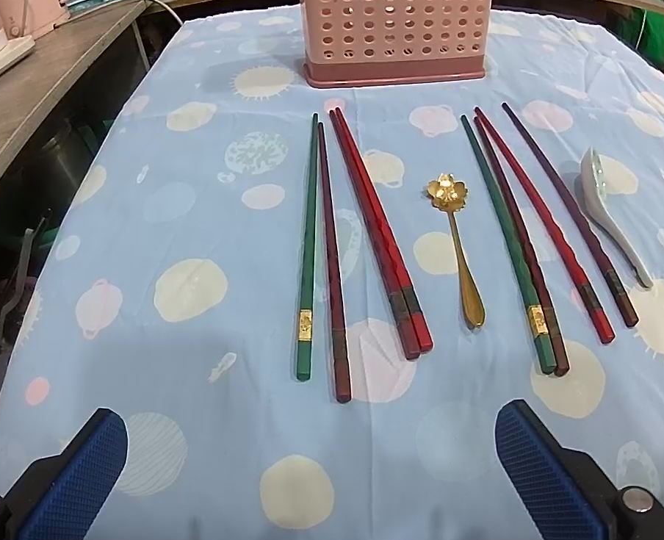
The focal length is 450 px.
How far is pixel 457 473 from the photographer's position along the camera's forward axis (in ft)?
0.621

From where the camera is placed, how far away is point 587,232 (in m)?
0.275

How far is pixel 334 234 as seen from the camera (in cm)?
28.8

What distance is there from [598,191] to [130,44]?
2.561 ft

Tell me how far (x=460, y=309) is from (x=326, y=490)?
0.122 metres

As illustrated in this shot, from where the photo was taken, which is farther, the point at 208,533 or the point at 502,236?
the point at 502,236

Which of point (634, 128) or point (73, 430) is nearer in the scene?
point (73, 430)

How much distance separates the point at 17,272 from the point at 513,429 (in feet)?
2.217

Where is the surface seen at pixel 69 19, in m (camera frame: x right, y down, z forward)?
(-0.468, -0.458, 0.624)

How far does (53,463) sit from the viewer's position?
7.6cm

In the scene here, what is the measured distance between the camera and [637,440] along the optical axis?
0.185 m

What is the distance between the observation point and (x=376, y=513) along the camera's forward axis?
18.0 cm

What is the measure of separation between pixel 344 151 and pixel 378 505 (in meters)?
0.252

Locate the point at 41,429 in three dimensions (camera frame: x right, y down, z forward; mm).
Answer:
(-166, 92, 209)

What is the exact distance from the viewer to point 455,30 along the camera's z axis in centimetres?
38.1

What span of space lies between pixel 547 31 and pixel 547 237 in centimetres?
43.6

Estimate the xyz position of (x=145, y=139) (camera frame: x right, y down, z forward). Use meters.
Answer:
(-0.169, -0.120, 0.376)

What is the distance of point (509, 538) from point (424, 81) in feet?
1.279

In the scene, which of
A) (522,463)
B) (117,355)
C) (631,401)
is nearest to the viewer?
(522,463)

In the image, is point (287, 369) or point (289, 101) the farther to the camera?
point (289, 101)

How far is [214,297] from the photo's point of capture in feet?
0.857

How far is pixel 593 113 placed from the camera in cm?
36.7

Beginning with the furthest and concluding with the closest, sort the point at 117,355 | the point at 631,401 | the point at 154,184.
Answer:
the point at 154,184
the point at 117,355
the point at 631,401
